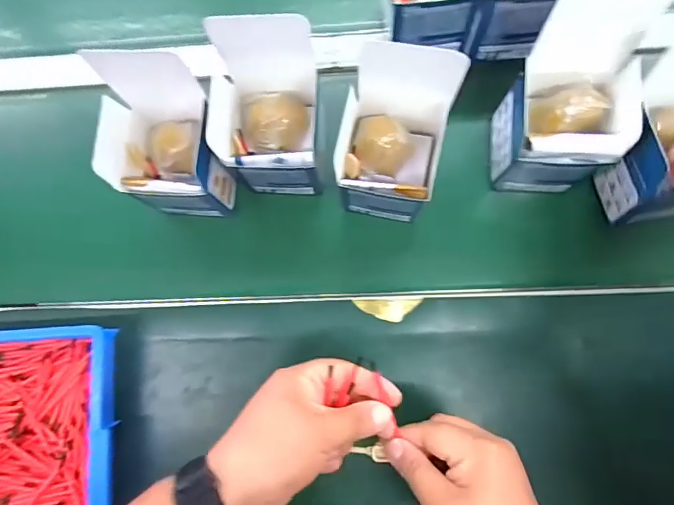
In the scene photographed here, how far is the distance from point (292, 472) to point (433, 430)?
11.2 centimetres

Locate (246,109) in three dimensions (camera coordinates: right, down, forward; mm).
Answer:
(-90, -140, 449)

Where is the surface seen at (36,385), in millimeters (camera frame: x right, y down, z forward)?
(-306, 135, 456)

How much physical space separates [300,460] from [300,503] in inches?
7.66

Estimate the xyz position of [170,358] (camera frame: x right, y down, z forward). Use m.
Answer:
(-0.175, 0.112, 0.475)

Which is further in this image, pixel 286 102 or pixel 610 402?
pixel 610 402

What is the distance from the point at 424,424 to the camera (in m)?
0.348

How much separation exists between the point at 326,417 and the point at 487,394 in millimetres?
228

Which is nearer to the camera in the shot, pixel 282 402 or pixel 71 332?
pixel 282 402

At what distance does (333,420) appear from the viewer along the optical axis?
316mm

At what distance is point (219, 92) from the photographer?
40.4 cm

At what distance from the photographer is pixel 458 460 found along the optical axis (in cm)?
31.7

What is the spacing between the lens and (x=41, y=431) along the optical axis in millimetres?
444

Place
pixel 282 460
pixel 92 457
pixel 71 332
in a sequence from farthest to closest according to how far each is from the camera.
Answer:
1. pixel 71 332
2. pixel 92 457
3. pixel 282 460

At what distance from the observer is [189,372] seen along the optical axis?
48.2cm

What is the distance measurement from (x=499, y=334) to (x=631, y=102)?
0.238 m

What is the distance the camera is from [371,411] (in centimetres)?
32.8

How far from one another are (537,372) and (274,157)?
348mm

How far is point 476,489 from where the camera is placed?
30.3cm

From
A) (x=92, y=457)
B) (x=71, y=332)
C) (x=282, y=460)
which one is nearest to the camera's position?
(x=282, y=460)

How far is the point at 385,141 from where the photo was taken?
16.07 inches

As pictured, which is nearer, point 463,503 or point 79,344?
point 463,503

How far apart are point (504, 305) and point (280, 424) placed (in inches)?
10.78
